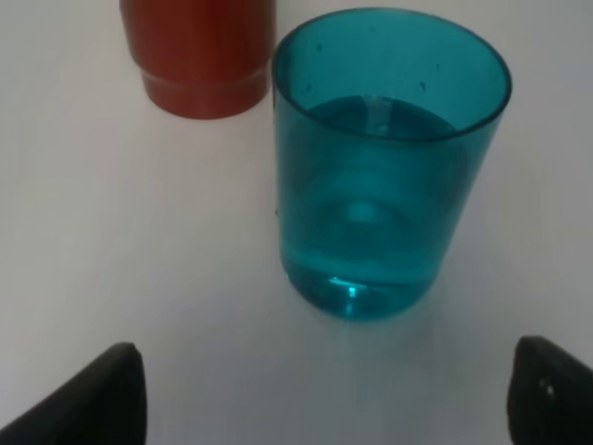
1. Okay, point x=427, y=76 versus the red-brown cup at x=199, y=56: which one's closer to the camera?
point x=427, y=76
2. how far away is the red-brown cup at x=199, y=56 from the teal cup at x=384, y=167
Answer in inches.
5.9
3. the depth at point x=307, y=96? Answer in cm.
19.9
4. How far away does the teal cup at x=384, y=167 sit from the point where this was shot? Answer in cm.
15.2
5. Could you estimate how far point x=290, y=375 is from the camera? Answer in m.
0.199
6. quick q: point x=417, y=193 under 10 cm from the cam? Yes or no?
No
